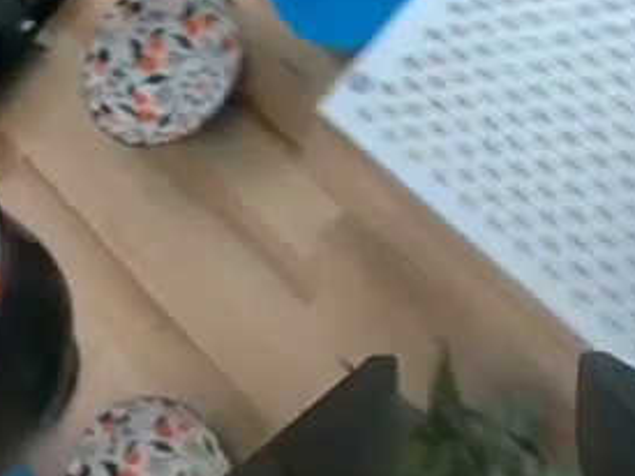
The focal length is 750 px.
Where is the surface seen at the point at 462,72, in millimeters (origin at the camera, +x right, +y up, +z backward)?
(66, 74, -333)

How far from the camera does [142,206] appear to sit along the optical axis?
0.562m

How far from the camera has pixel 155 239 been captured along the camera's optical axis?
0.551 m

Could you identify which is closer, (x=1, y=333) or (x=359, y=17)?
(x=1, y=333)

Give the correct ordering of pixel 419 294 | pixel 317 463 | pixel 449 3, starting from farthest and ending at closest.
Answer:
pixel 419 294, pixel 449 3, pixel 317 463

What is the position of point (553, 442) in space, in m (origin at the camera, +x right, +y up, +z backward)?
(0.135, -0.117, -0.411)

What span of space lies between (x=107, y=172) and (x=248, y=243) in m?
0.135

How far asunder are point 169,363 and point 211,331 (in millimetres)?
38

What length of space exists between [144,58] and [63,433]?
0.888ft

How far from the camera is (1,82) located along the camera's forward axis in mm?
632

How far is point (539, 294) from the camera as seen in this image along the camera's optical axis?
299 mm

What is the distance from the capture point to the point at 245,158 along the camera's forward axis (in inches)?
21.05

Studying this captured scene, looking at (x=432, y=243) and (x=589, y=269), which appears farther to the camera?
(x=432, y=243)

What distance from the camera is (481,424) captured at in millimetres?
359

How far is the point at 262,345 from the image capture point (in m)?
0.500

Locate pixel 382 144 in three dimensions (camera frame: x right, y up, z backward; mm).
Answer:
(31, 42, -342)

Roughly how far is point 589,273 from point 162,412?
0.287m

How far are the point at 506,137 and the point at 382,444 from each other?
25.8 cm

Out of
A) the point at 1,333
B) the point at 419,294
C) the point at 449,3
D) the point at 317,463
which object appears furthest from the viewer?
the point at 419,294

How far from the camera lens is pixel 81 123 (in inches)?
23.69

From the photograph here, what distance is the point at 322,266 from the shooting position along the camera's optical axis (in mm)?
493

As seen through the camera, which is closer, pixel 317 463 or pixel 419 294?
pixel 317 463

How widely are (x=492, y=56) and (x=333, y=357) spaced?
226mm
